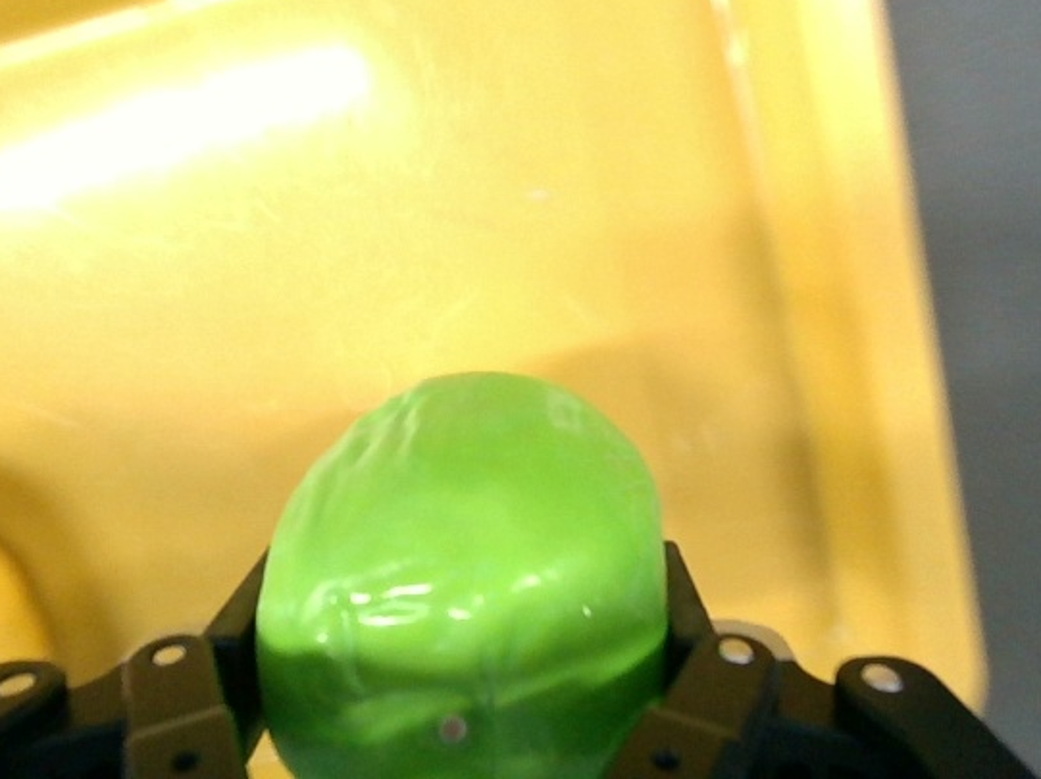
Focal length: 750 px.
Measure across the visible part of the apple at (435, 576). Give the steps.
Physical size ~ 6.2 cm
Edge pixels: (264, 576), (664, 576)
Size in pixels = 664 - 264 = 400 px
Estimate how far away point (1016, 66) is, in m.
0.183
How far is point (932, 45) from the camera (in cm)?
18.2
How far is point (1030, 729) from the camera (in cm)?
21.5
